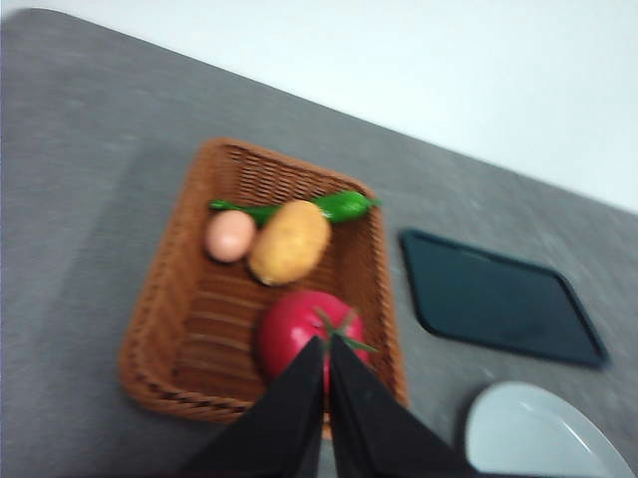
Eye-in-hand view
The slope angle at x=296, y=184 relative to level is 74 degrees.
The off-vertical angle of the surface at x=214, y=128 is 90 degrees.
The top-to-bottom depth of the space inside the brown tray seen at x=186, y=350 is 5.4 centimeters.
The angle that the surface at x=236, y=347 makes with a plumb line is 89 degrees.
